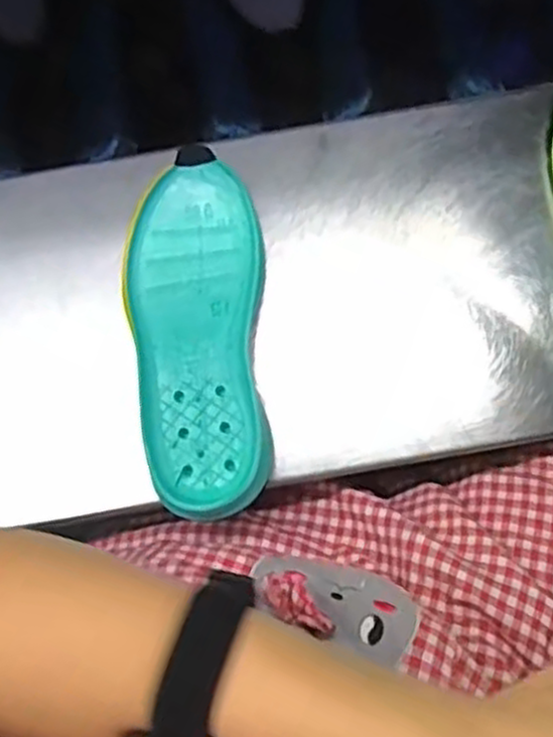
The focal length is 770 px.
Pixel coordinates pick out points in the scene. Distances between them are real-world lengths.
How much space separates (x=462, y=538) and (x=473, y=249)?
0.187 metres

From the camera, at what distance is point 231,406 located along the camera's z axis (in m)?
0.473

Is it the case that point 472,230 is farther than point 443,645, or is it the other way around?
point 472,230

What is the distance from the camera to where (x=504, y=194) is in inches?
20.11

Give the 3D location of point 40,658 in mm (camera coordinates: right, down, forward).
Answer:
(-74, 91, 249)

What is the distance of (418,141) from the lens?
515mm

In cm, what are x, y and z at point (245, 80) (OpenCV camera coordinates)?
(-2.5, -22.8, 59.7)

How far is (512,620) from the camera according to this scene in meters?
0.427

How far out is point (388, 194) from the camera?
510mm

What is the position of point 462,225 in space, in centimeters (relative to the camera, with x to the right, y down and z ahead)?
(12.5, -9.6, 50.8)

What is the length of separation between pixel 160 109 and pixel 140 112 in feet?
0.052

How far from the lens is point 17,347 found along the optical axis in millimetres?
513

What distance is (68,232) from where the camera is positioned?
1.715 ft

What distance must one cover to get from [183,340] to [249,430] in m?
0.070

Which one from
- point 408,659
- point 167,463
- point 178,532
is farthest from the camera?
point 178,532

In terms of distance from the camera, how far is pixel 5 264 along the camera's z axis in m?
0.514

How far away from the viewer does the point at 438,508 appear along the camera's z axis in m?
0.501

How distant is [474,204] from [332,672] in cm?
35.1

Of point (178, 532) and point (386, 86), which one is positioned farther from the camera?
point (386, 86)

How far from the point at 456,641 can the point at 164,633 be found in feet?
0.728

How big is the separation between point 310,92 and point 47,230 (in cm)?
22.9

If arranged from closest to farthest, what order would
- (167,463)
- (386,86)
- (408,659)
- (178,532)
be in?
(408,659), (167,463), (178,532), (386,86)
